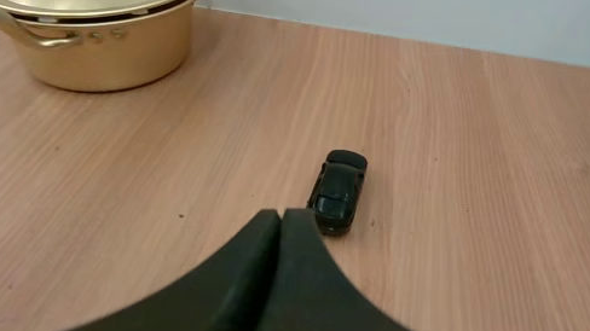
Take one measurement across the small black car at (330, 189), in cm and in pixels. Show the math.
Actual size: about 2.7 cm
Edges: (315, 185), (358, 199)
Apparent size = sqrt((358 - 315)^2 + (199 - 185)^2) = 45 px
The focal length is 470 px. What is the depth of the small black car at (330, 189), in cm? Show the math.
Depth = focal length * actual size / apparent size = 470 * 2.7 / 45 = 28.2 cm
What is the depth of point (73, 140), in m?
0.312
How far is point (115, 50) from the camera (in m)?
0.331
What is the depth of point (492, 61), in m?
0.465
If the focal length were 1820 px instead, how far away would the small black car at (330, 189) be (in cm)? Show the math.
Depth = focal length * actual size / apparent size = 1820 * 2.7 / 45 = 109.2 cm
